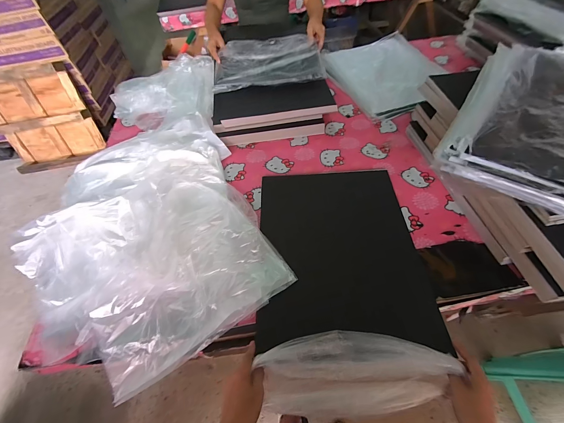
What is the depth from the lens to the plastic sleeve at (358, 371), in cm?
47.7
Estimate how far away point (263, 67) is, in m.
0.91
